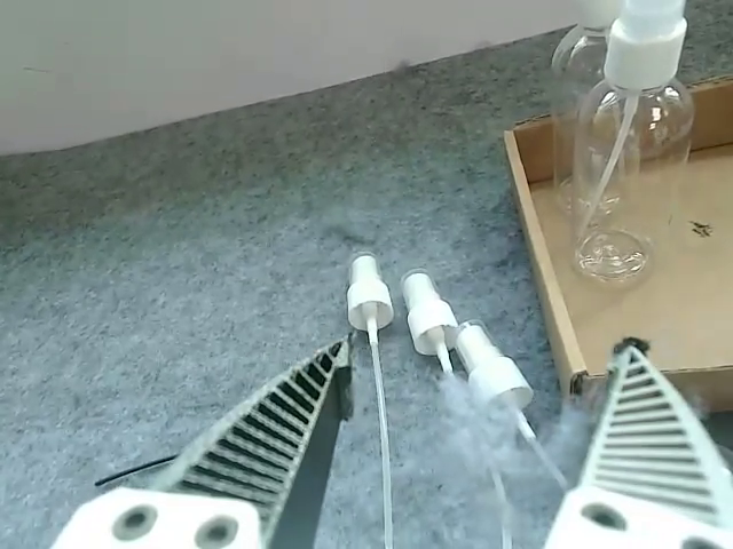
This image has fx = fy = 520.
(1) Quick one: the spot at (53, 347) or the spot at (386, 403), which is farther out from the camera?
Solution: the spot at (53, 347)
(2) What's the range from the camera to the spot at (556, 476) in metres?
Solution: 0.197 metres
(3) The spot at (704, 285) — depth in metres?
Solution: 0.230 metres
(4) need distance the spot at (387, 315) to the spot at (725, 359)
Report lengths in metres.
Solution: 0.142 metres
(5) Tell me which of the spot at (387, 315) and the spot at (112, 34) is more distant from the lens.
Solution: the spot at (112, 34)
